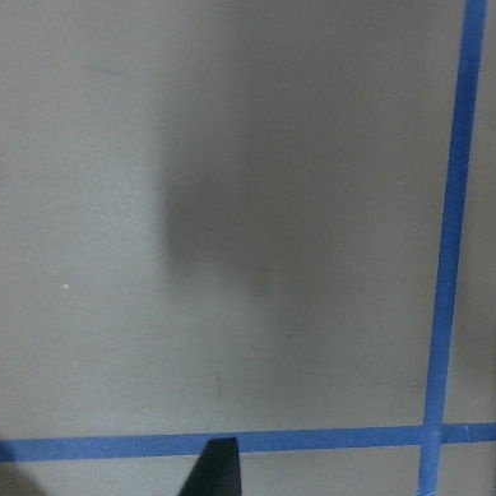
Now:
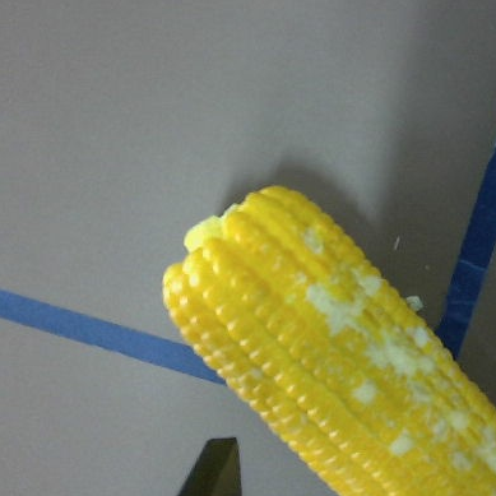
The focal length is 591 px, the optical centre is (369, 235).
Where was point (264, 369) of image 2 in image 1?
out of view
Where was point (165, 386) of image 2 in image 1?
out of view
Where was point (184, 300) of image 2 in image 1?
out of view
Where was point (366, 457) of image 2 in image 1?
out of view
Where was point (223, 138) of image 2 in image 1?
out of view
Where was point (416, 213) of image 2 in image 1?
out of view
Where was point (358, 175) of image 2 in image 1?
out of view
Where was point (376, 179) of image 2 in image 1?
out of view
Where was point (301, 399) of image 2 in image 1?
out of view
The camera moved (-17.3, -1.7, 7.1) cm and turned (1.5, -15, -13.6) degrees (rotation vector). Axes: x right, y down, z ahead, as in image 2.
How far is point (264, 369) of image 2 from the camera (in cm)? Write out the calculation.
In image 1: out of view, so can't triangulate
Estimated depth ≈ 14.7 cm
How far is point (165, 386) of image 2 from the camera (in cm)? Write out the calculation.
In image 1: out of view, so can't triangulate
Estimated depth ≈ 20.2 cm
